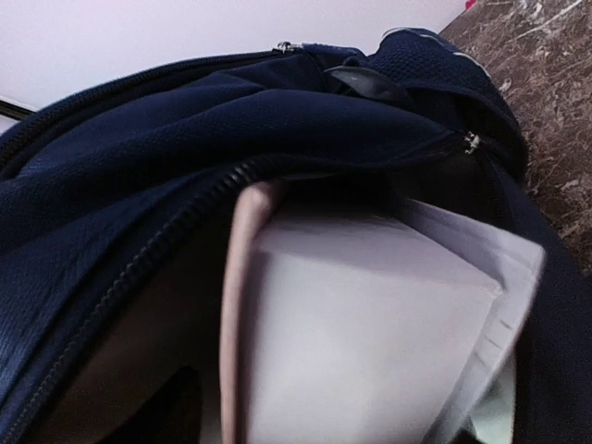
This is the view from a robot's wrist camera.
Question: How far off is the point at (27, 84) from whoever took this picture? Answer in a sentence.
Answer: The scene depth at the point at (27, 84) is 21.7 inches.

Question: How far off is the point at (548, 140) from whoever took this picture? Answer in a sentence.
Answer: The scene depth at the point at (548, 140) is 7.5 inches.

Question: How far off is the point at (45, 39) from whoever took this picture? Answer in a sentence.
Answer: The scene depth at the point at (45, 39) is 17.5 inches.

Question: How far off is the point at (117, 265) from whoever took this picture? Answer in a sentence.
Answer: The scene depth at the point at (117, 265) is 2.1 inches.

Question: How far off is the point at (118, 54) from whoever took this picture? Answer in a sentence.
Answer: The scene depth at the point at (118, 54) is 19.5 inches.

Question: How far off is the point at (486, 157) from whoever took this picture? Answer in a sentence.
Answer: The scene depth at the point at (486, 157) is 5.0 inches.

